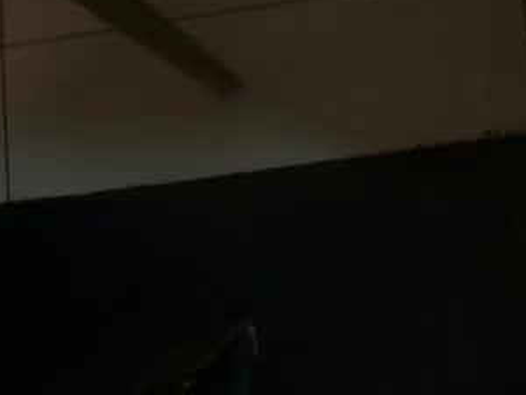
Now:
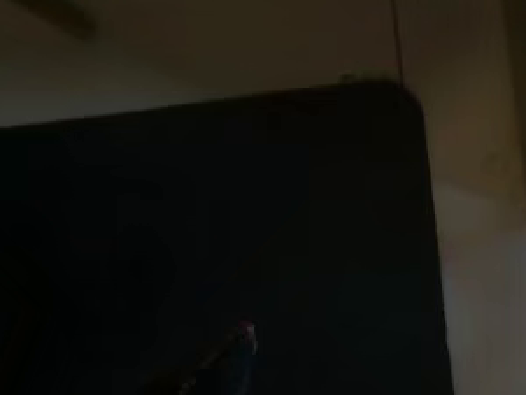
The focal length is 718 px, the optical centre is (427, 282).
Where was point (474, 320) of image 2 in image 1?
out of view
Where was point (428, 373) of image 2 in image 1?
out of view
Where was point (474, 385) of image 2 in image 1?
out of view
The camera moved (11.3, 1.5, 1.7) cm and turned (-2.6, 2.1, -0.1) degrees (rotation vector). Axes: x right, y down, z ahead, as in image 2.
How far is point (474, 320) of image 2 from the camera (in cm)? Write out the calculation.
In image 1: out of view, so can't triangulate
Estimated depth ≈ 64.6 cm
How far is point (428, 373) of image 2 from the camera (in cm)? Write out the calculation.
In image 1: out of view, so can't triangulate
Estimated depth ≈ 63.9 cm
